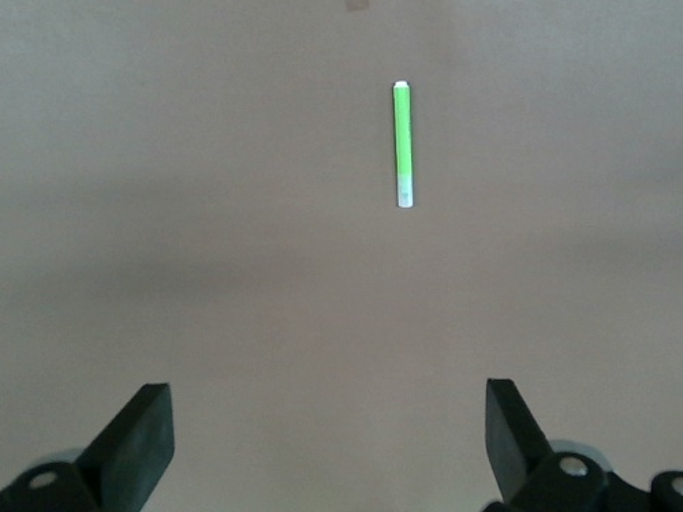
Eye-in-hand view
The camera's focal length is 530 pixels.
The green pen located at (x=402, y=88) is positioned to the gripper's right.
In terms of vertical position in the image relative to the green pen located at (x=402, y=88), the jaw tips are further down.
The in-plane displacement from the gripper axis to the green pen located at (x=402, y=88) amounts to 48 mm right and 133 mm up.
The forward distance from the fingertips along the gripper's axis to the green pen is 393 mm.
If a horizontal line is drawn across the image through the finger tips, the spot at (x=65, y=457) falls below it.
